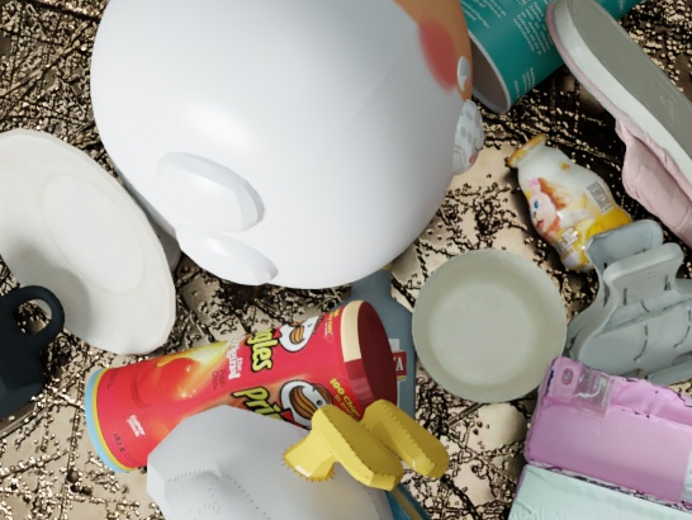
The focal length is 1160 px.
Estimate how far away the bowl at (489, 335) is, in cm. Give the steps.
Edge pixels: (412, 325), (567, 325)
True size parallel to the image plane ≈ 11.8 cm
Size in pixels = 567 - 412 = 155 px
Depth = focal length · true size / size in pixels = 1160 · 11.8 / 155 = 88.3 cm
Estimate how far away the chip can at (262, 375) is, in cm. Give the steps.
Edge pixels: (87, 432), (392, 349)
True size parallel to the image plane ≈ 23.1 cm
Size in pixels = √((392 - 87)² + (432 - 349)²) = 316 px
Depth = focal length · true size / size in pixels = 1160 · 23.1 / 316 = 84.8 cm
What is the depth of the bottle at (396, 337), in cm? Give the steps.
Edge pixels: (352, 282), (414, 414)
True size parallel to the image plane ≈ 11.2 cm
Size in pixels = √((414 - 352)² + (414 - 282)²) = 146 px
Depth = focal length · true size / size in pixels = 1160 · 11.2 / 146 = 89.0 cm
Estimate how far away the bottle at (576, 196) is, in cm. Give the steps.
Edge pixels: (506, 160), (592, 268)
True size parallel to the image plane ≈ 10.7 cm
Size in pixels = √((592 - 506)² + (268 - 160)²) = 138 px
Depth = focal length · true size / size in pixels = 1160 · 10.7 / 138 = 89.9 cm
